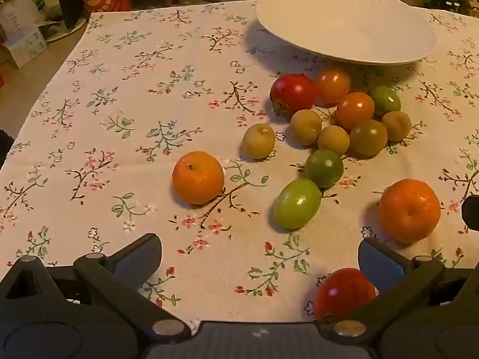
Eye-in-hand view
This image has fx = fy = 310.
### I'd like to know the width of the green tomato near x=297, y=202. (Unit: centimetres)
Around 3.5 centimetres

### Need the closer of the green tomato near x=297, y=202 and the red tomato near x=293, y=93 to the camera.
The green tomato

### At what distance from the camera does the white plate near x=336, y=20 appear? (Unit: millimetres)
Around 352 millimetres

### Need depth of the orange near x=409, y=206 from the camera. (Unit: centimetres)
Around 17.0 centimetres

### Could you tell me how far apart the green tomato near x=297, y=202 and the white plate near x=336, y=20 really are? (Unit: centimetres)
Around 27.4 centimetres

